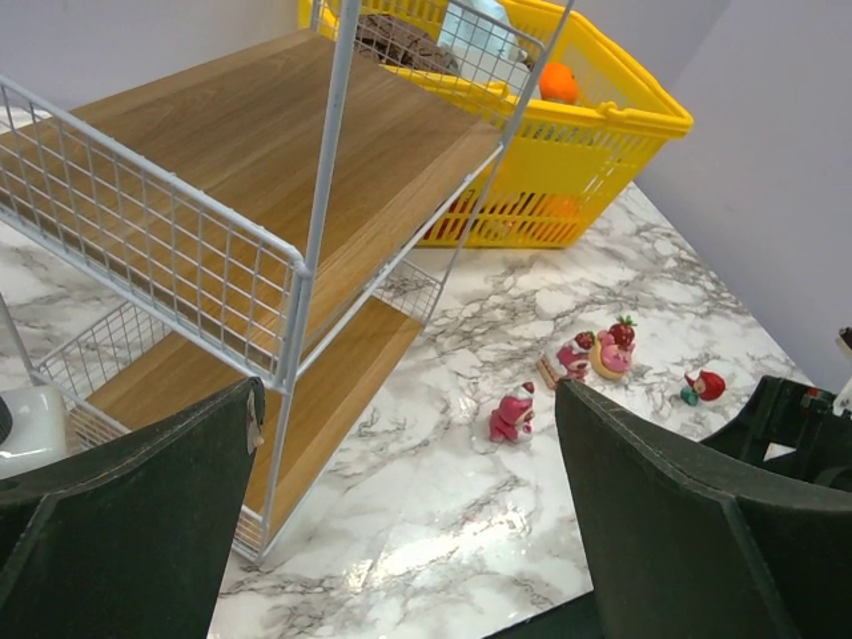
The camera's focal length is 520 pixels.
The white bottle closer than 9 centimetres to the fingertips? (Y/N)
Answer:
N
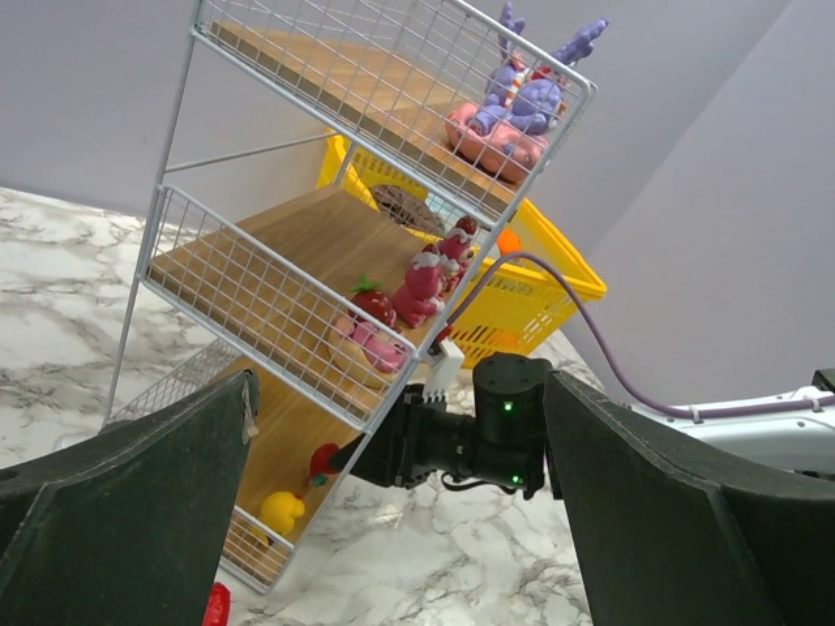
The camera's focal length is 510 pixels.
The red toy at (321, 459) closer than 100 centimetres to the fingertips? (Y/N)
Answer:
Y
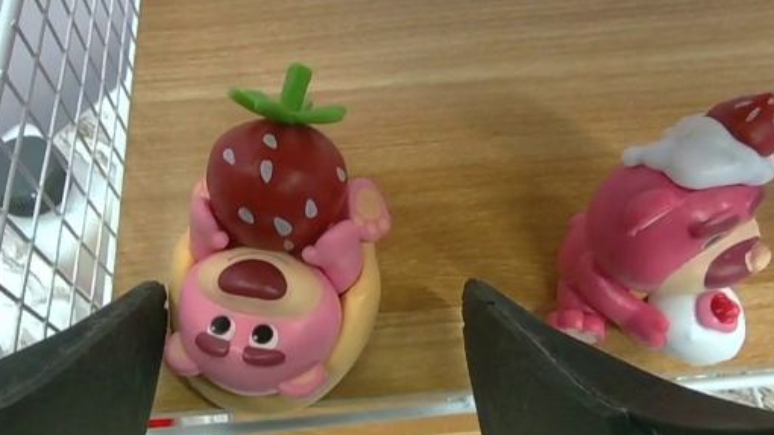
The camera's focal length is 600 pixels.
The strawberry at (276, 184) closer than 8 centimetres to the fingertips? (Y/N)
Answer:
Y
